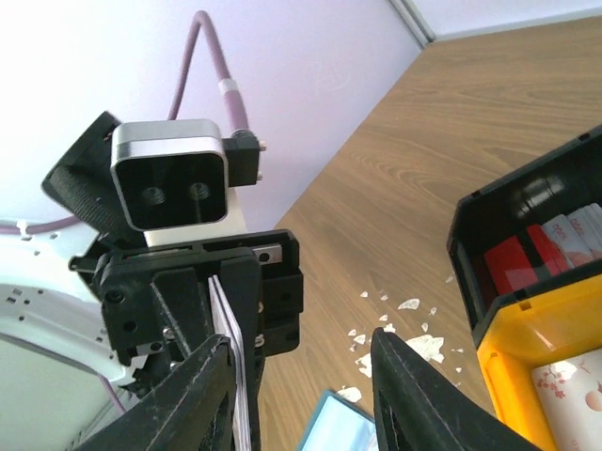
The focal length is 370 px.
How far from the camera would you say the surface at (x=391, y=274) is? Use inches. around 18.2 in
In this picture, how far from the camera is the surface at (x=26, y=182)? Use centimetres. around 65.8 cm
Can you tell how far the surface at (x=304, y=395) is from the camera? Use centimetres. around 45.2 cm
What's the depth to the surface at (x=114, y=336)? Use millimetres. around 181 mm
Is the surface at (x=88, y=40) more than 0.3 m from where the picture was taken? yes
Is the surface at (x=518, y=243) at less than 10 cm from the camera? no
